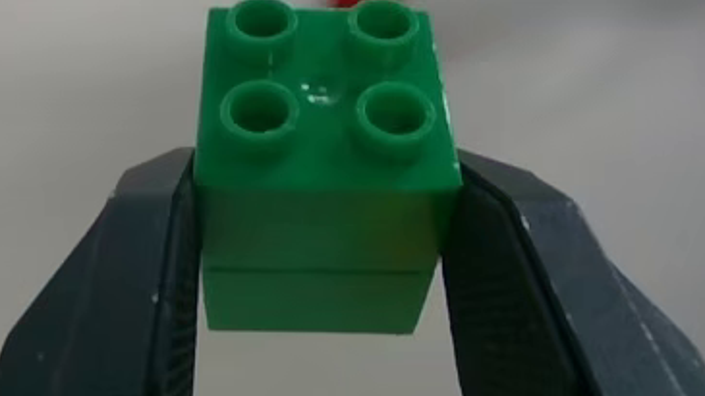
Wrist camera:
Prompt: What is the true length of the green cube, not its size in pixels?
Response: Looks like 4.7 cm.

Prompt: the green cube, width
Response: Somewhere near 3.1 cm.

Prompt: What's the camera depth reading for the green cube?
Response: The depth is 9.1 cm.

